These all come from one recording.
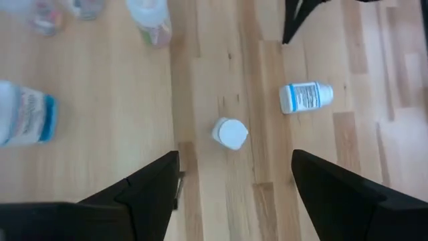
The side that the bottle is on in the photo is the right.
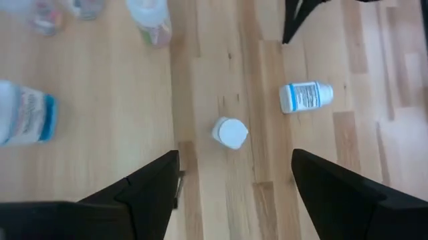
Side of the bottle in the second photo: right.
